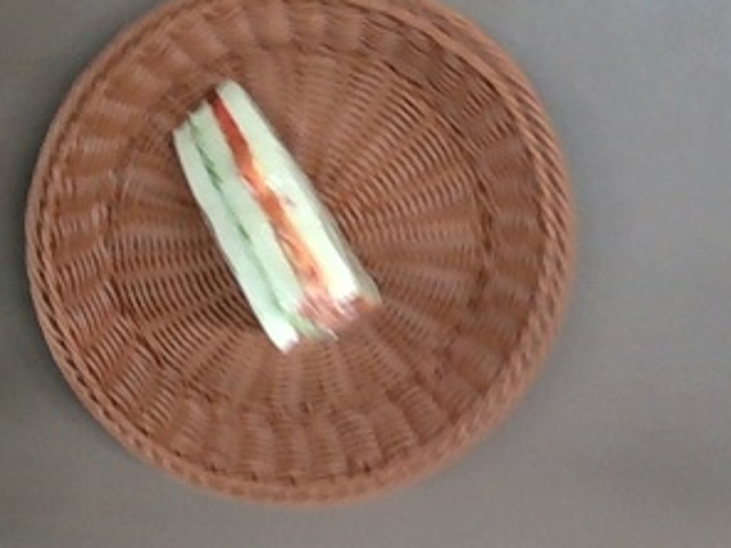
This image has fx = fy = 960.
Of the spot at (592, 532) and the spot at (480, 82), the spot at (592, 532) is lower.
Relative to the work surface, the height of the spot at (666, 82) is 0.0 cm.
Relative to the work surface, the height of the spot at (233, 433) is 2.8 cm.
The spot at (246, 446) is 3.3 cm above the work surface.
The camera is 56.8 cm above the work surface.
